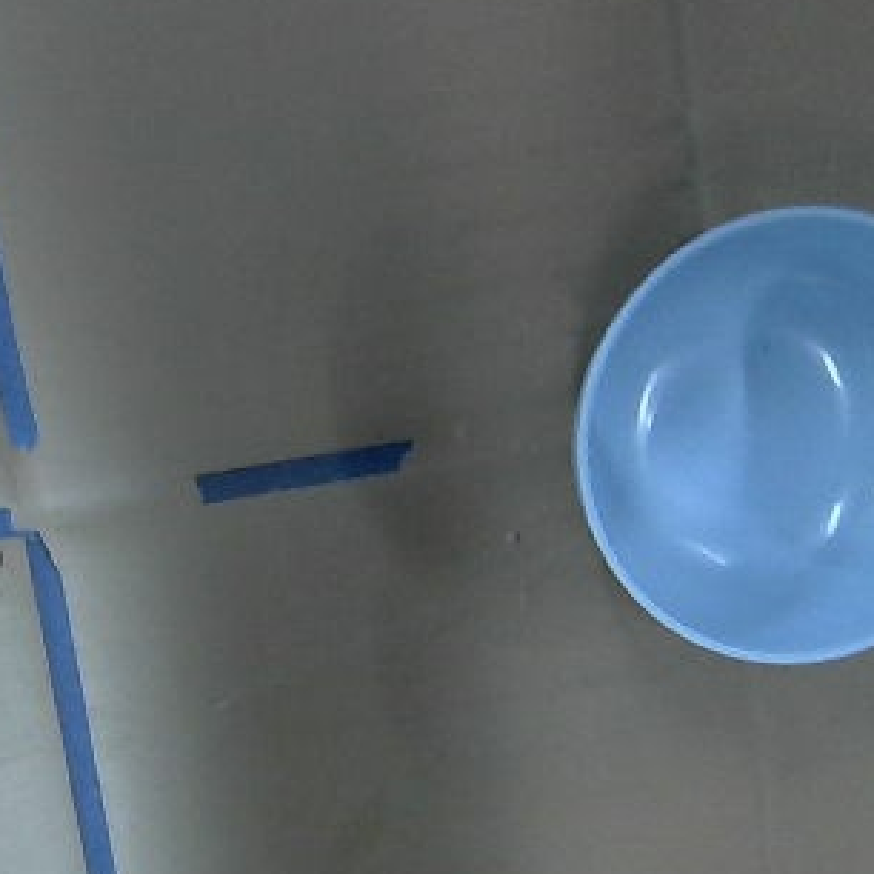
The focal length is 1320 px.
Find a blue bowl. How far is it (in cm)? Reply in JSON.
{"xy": [801, 395], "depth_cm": 44.0}
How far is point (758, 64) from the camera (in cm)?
43.4
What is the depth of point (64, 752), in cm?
45.9
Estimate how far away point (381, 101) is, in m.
0.431
